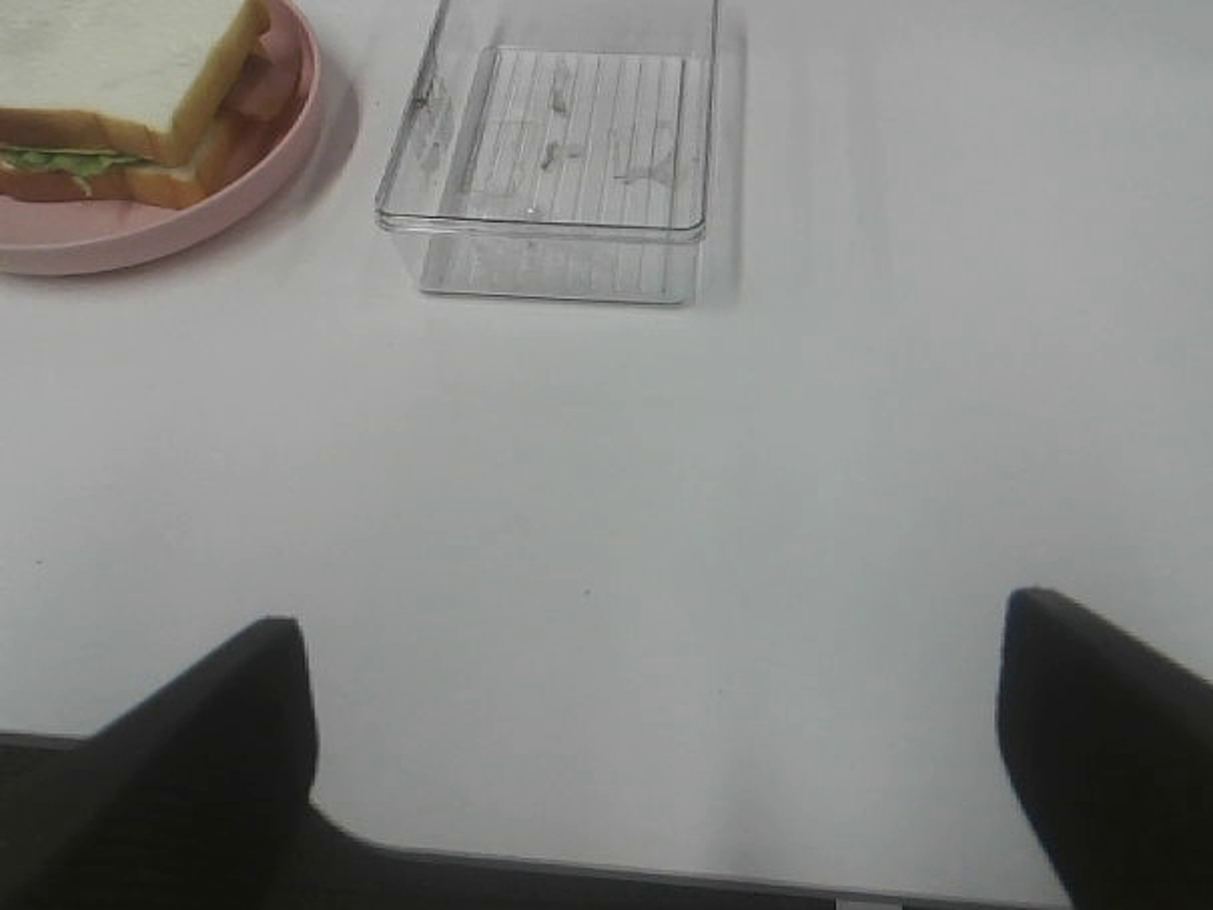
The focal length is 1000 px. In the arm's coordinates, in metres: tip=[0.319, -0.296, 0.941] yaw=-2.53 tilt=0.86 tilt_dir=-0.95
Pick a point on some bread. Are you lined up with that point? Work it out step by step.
Bread: pixel (123, 63)
Spot straight below the gripper: (634, 847)
Error right in the image ≈ -0.226 m
Error up in the image ≈ 0.322 m
Image right, in the arm's axes = (cos(yaw), sin(yaw)) = (cos(-2.53), sin(-2.53)) = (-0.819, -0.574)
Image up, in the arm's axes = (-sin(yaw), cos(yaw)) = (0.574, -0.819)
Move = error right × image right + error up × image up = -0.226 × (-0.819, -0.574) + 0.322 × (0.574, -0.819) = (0.370, -0.134) m
New position = tip + move = (0.319, -0.296) + (0.370, -0.134) = (0.689, -0.430) m
Distance to move = √(0.370² + (-0.134)²) = 0.394 m
Lined up (within 0.02 m)? 0.394 ≥ 0.02, so no
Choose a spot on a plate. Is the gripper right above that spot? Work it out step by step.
Plate: pixel (47, 237)
Spot straight below the gripper: (634, 847)
Error right in the image ≈ -0.256 m
Error up in the image ≈ 0.250 m
Image right, in the arm's axes = (cos(yaw), sin(yaw)) = (cos(-2.53), sin(-2.53)) = (-0.819, -0.574)
Image up, in the arm's axes = (-sin(yaw), cos(yaw)) = (0.574, -0.819)
Move = error right × image right + error up × image up = -0.256 × (-0.819, -0.574) + 0.250 × (0.574, -0.819) = (0.353, -0.058) m
New position = tip + move = (0.319, -0.296) + (0.353, -0.058) = (0.672, -0.354) m
Distance to move = √(0.353² + (-0.058)²) = 0.358 m
Lined up (within 0.02 m)? 0.358 ≥ 0.02, so no
